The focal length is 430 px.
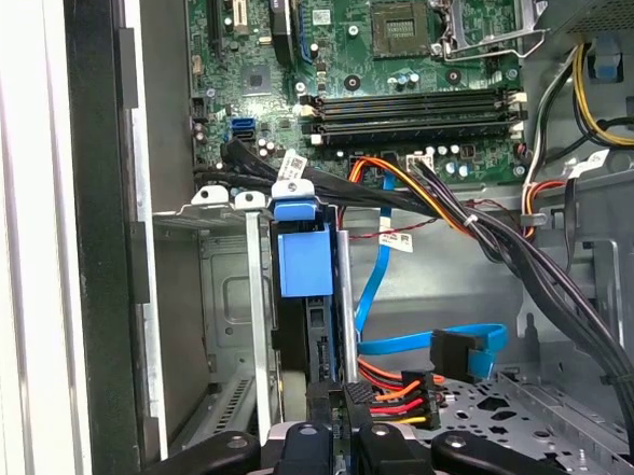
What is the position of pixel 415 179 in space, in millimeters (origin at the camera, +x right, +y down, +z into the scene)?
(61, -36, 267)

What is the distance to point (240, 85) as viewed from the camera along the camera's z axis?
0.318 meters

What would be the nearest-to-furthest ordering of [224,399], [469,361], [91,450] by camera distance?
1. [469,361]
2. [91,450]
3. [224,399]

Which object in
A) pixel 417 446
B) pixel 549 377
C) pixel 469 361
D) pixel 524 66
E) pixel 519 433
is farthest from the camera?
pixel 524 66

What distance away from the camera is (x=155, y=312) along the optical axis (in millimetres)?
165

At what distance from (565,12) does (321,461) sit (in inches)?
12.16

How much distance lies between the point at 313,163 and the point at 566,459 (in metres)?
0.233

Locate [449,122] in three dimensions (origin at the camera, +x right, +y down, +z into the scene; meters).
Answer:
(0.094, -0.082, 0.307)

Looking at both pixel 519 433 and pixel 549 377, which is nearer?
pixel 519 433

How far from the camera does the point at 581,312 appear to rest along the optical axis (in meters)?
0.227

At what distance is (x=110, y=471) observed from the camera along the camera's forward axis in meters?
0.158

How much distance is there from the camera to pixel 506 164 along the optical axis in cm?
31.9

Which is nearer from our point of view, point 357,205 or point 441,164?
point 357,205

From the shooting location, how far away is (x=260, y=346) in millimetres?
178

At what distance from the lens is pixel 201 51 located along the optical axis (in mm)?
317

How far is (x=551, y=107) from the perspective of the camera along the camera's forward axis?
32.7 cm

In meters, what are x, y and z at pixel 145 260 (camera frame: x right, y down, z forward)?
(-0.067, 0.009, 0.165)

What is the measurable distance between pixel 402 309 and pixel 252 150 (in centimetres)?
16.6

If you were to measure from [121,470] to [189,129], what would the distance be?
0.717 ft

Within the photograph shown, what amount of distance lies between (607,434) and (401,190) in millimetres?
175

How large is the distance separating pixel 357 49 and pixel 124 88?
20.5 centimetres

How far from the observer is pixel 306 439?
0.352 feet

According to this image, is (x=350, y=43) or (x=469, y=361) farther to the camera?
(x=350, y=43)
